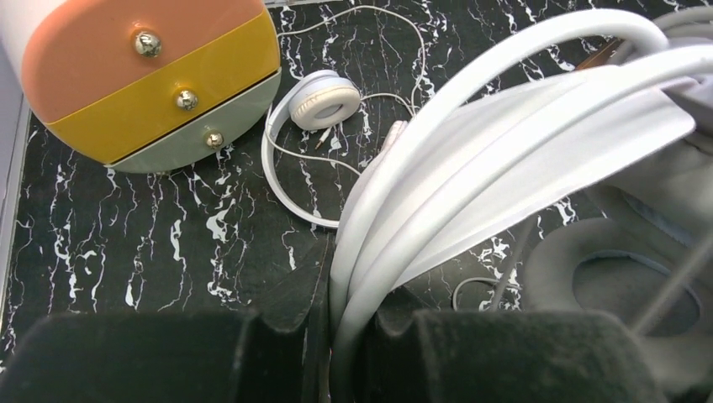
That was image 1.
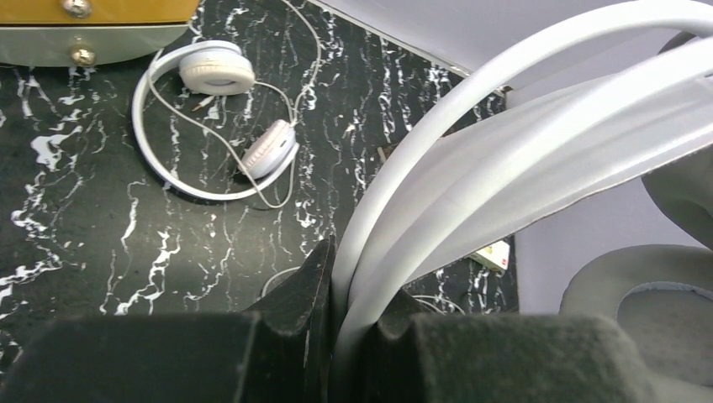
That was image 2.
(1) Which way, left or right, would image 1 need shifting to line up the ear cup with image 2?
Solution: Left.
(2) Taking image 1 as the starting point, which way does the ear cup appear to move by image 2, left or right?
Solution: Left.
